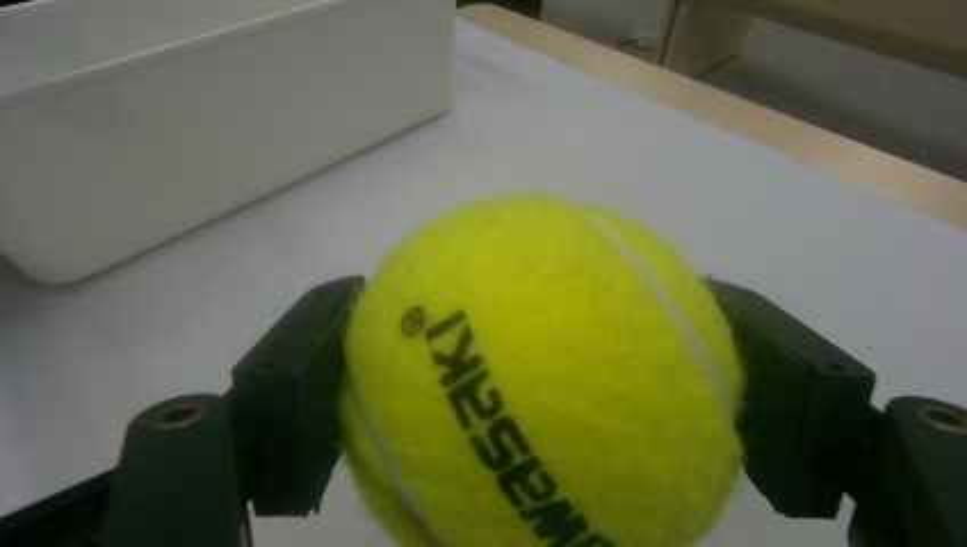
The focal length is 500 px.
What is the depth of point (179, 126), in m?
0.231
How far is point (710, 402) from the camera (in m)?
0.065
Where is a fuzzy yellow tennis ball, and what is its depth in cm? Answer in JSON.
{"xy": [541, 388], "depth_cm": 6.1}
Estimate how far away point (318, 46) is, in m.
0.260
